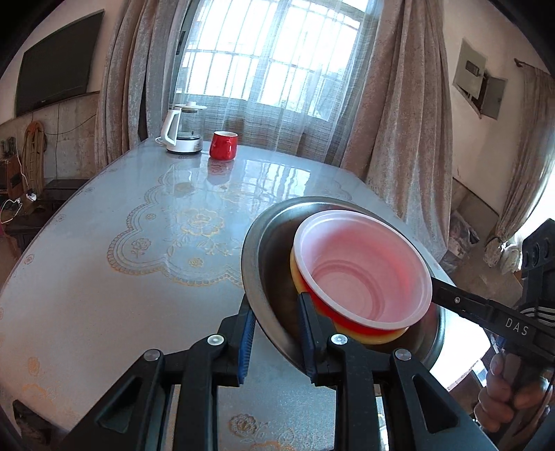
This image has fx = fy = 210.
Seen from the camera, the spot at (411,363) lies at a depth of 0.059 m.
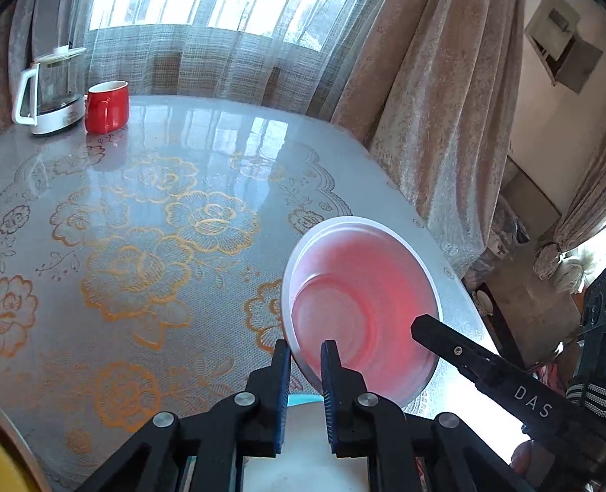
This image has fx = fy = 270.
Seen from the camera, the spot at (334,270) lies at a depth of 0.189 m.
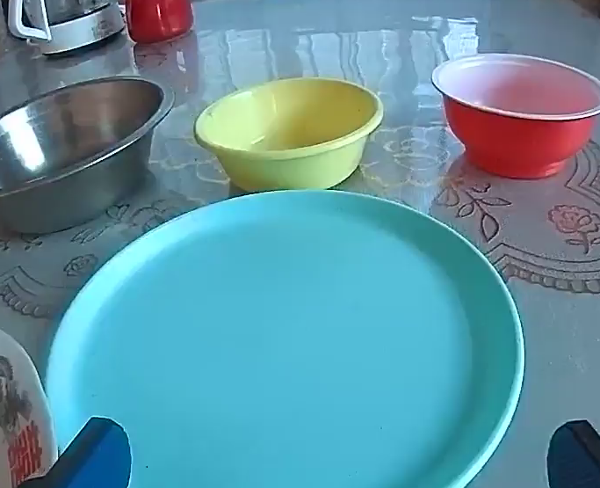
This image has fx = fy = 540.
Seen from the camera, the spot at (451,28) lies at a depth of 0.596 m.
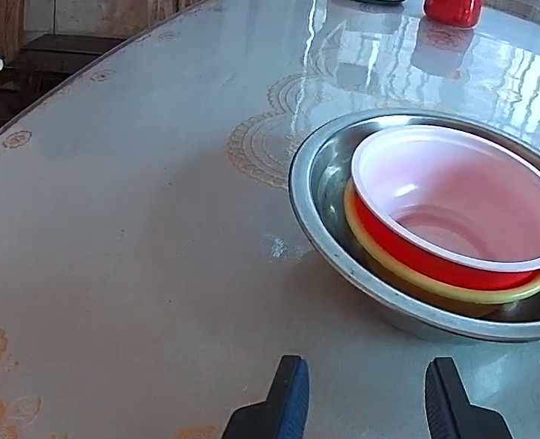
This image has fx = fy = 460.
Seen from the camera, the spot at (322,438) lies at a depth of 0.175 m.
